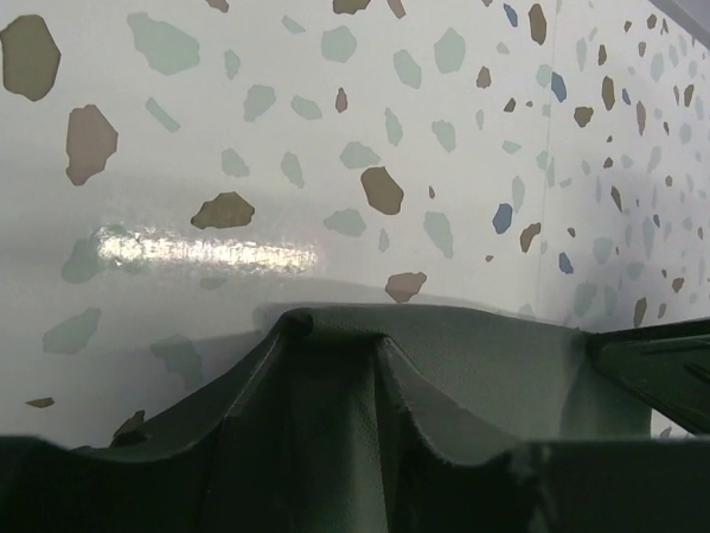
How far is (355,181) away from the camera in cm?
16.8

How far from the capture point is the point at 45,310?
116 millimetres

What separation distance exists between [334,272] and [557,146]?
0.148m

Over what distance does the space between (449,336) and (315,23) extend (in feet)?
0.418

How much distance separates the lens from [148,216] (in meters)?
0.129

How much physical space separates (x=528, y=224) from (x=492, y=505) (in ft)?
0.652

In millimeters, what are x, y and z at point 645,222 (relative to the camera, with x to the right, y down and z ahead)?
(186, -28, 293)

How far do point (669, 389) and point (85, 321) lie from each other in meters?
0.231

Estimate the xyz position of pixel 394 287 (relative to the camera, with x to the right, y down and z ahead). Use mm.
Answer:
(15, 8, 179)

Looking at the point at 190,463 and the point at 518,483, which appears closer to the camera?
the point at 518,483

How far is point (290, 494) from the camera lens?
150 millimetres

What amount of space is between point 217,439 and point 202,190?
0.274ft

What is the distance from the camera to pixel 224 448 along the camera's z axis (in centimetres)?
7.9

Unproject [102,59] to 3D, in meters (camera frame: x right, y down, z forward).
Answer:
(-0.067, -0.055, 0.121)

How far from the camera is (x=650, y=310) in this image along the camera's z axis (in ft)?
0.990

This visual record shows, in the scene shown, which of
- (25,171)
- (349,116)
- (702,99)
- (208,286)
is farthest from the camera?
(702,99)

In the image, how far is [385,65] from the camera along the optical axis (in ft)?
0.570

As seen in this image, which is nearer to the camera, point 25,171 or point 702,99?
point 25,171

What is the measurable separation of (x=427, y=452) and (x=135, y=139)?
112 mm

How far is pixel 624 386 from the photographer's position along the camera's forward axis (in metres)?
0.219

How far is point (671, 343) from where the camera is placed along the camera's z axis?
201 mm

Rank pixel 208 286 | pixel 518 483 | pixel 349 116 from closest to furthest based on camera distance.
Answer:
pixel 518 483 < pixel 208 286 < pixel 349 116
